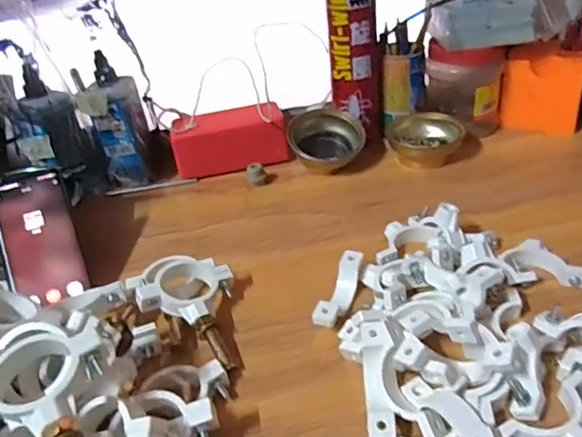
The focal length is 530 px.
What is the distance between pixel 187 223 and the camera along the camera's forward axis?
0.627m

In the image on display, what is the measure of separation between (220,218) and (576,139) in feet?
1.545

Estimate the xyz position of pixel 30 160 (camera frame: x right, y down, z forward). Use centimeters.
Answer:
(-33.3, -7.4, 68.0)

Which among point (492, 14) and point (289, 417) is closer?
point (289, 417)

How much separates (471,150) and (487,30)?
0.482 feet

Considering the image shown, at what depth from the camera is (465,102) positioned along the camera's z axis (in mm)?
735

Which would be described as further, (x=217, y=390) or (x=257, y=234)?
(x=257, y=234)

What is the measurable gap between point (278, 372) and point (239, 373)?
0.104 ft

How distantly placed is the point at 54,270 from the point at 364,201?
350mm

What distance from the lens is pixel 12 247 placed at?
1.739ft

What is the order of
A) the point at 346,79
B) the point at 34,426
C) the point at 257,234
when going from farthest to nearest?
the point at 346,79, the point at 257,234, the point at 34,426

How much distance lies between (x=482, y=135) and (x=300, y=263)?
1.134ft

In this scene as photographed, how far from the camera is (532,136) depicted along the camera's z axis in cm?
71.2

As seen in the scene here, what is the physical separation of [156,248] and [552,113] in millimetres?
537

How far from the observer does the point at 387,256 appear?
0.517 meters

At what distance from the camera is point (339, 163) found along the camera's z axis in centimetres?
68.6

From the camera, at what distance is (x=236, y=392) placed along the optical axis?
1.385 ft

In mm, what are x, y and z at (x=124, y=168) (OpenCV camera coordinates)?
(-220, -66, 702)

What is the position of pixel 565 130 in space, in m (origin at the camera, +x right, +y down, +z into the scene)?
(0.365, -0.117, 0.700)

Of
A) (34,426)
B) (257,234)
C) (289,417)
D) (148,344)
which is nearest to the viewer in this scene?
(34,426)

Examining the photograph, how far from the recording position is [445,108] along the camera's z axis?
76.7cm

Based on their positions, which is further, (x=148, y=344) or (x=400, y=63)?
(x=400, y=63)

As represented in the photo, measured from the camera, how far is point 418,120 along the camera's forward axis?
691 millimetres
